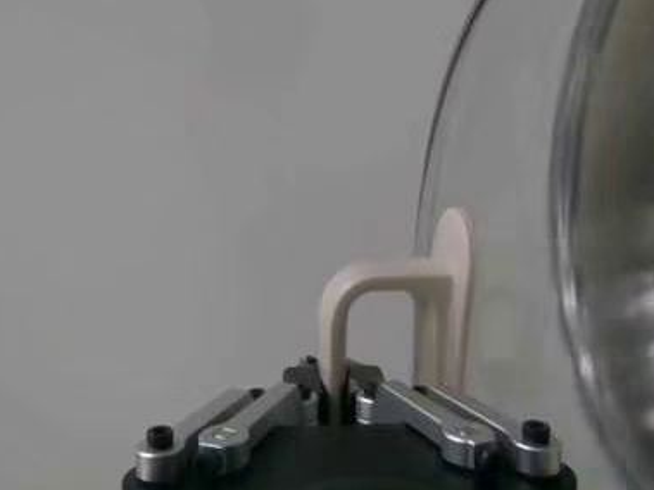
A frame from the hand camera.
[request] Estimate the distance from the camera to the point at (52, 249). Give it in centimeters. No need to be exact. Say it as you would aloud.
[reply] fifty-two centimetres
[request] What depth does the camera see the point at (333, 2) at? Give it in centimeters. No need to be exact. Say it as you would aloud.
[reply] fifty centimetres
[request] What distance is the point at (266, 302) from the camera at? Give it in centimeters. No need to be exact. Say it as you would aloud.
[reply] fifty-two centimetres
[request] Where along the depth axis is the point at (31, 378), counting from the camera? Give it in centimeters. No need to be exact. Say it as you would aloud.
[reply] fifty-three centimetres
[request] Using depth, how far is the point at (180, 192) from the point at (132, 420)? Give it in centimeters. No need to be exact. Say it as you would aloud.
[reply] twenty-two centimetres
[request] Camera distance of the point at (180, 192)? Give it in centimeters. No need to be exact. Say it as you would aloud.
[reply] fifty-one centimetres
